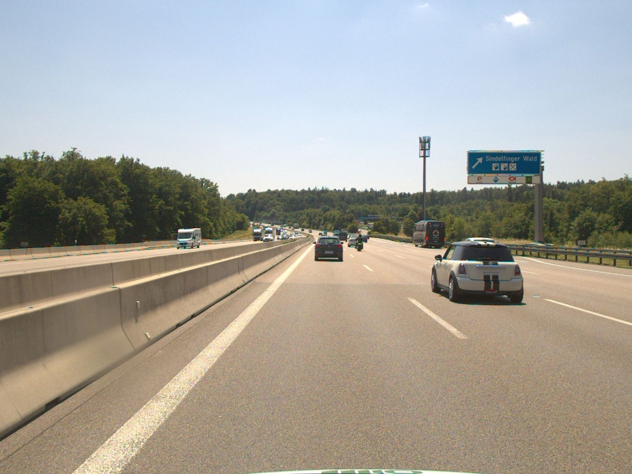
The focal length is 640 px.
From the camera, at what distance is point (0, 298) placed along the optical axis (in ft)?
29.2

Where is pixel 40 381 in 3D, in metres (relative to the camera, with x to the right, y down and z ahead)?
(-2.40, 1.20, 5.64)

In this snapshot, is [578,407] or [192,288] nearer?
[578,407]

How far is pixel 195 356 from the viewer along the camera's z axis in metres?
8.19

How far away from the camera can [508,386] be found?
6.60 meters

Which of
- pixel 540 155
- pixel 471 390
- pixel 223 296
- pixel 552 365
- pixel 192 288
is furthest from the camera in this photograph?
pixel 540 155

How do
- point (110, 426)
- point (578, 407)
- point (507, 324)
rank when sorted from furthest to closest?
point (507, 324) > point (578, 407) > point (110, 426)

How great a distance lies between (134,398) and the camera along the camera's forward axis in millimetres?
6108

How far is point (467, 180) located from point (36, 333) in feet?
184

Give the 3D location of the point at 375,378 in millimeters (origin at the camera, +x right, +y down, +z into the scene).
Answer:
(653, 1477, 6963)

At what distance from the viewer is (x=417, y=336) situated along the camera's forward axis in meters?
9.88

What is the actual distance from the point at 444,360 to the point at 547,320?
4775 mm

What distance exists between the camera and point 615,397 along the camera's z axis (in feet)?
20.1

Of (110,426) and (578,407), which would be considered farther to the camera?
(578,407)

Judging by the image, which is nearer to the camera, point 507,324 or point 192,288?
point 507,324

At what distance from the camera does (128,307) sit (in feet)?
27.2

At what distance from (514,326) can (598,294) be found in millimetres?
8208

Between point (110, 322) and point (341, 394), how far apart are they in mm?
3015

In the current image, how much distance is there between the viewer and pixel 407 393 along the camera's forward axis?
20.7ft

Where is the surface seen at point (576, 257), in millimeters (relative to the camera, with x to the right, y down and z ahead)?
(18366, 1379, 44325)

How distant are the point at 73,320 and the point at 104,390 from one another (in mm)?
739

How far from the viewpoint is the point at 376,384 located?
667 centimetres

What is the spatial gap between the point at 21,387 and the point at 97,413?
667mm
